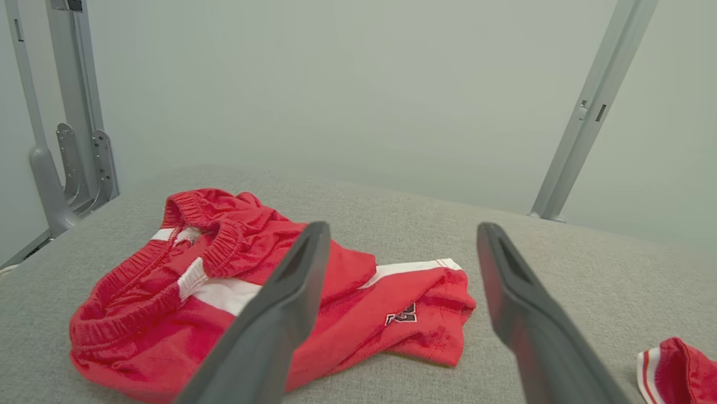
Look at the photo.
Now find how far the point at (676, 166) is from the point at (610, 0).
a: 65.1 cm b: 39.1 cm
b
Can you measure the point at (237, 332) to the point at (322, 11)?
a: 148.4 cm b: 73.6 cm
b
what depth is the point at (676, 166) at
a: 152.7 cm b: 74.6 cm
b
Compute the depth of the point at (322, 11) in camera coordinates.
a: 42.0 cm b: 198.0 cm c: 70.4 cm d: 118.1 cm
c
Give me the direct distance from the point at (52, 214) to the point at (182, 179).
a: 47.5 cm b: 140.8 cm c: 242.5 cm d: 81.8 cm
a
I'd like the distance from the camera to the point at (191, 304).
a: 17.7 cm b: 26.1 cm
b
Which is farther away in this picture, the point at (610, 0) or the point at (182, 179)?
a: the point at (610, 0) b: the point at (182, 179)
a
